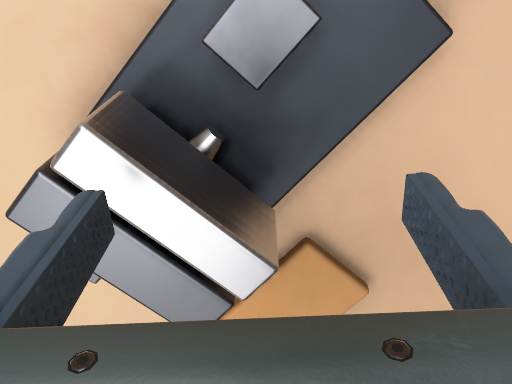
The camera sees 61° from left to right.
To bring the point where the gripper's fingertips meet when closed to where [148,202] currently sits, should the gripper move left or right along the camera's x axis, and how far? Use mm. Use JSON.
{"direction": "left", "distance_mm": 47}

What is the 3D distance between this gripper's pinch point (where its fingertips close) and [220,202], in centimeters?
5.2

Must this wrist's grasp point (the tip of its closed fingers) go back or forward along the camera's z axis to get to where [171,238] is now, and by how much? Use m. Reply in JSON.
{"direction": "forward", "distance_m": 0.036}

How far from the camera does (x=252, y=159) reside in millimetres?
278

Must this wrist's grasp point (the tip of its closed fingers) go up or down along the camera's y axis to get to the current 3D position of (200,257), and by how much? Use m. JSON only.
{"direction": "down", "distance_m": 0.026}

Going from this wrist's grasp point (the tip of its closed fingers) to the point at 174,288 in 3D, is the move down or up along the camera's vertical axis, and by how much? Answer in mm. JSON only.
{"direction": "down", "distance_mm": 46}

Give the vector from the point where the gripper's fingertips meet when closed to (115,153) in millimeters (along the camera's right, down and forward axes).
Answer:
(-59, -21, 17)

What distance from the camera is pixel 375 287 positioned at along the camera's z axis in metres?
0.35

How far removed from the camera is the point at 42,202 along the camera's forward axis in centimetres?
20.4

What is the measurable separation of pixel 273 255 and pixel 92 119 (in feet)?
0.34

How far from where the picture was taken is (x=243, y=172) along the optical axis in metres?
0.28

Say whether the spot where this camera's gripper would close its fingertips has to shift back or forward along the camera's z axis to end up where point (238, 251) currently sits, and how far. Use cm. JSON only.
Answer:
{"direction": "forward", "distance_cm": 3.8}

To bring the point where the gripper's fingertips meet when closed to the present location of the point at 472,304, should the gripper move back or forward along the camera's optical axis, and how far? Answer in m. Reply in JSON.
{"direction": "back", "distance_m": 0.056}

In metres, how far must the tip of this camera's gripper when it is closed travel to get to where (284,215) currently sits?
0.16

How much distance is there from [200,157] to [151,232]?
2.19 inches

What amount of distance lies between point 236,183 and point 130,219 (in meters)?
0.07

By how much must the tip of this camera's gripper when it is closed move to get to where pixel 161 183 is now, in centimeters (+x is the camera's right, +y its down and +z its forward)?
(-4.1, -0.9, 2.4)

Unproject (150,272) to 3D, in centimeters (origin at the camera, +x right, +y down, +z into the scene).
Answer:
(-5.4, 4.1, 22.1)

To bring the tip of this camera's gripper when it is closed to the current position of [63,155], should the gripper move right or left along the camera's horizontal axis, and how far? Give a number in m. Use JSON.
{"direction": "left", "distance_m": 0.081}

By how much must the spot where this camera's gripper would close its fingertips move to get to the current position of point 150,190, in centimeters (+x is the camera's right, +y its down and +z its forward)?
(-4.6, -0.5, 2.5)
